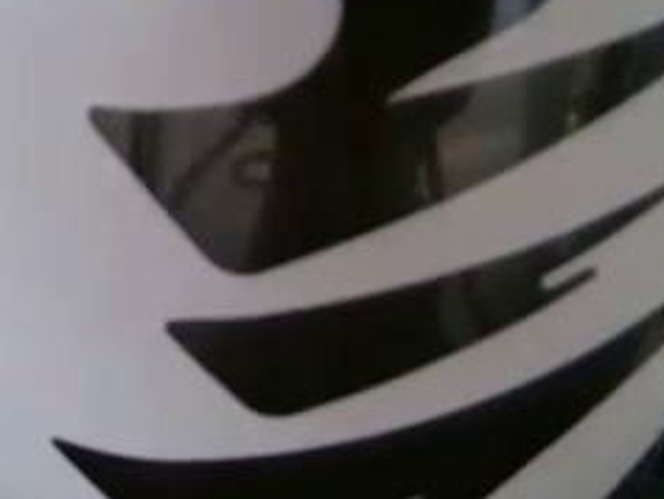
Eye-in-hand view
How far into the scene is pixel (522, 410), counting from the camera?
6.5 centimetres

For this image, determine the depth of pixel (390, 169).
5.3 centimetres

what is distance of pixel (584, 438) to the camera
6.9 centimetres

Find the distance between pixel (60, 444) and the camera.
6.2 centimetres

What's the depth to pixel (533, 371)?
6.3 centimetres

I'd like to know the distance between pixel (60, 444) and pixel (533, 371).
3.3 centimetres

